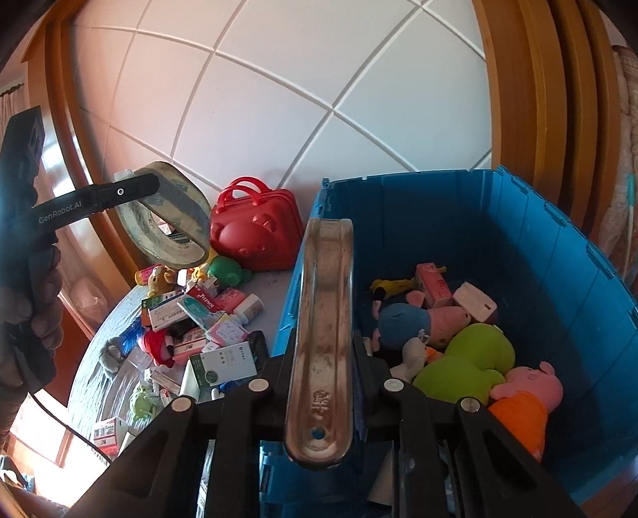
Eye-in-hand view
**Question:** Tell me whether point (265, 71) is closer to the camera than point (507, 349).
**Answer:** no

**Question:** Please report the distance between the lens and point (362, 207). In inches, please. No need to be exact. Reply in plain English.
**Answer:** In this image, the depth of point (362, 207) is roughly 21 inches.

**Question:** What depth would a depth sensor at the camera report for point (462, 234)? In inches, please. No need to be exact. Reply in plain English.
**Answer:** From the lens, point (462, 234) is about 20 inches away.

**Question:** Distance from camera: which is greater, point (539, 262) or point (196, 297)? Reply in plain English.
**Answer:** Measured from the camera, the farther of point (539, 262) and point (196, 297) is point (196, 297).

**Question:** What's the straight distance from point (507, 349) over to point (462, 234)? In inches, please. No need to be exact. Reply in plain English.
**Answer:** distance from point (507, 349) to point (462, 234) is roughly 11 inches

